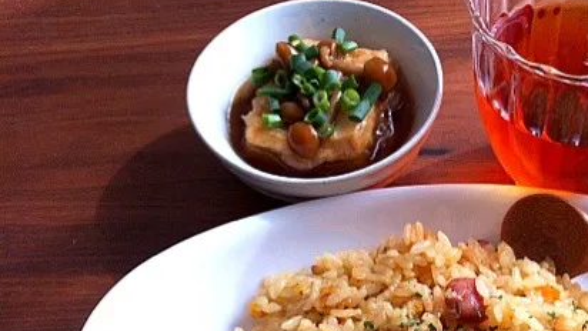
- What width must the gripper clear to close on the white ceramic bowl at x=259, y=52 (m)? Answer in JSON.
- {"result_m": 0.10}
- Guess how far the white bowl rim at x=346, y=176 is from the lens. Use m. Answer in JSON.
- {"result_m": 0.51}
